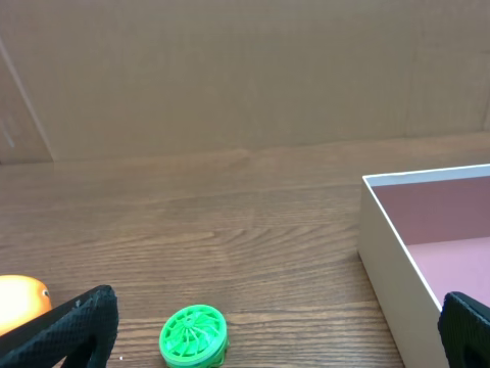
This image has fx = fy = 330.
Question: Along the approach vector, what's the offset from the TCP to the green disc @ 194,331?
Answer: Still 11cm.

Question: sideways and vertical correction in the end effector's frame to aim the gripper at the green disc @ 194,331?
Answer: Shift 7cm left and 14cm down.

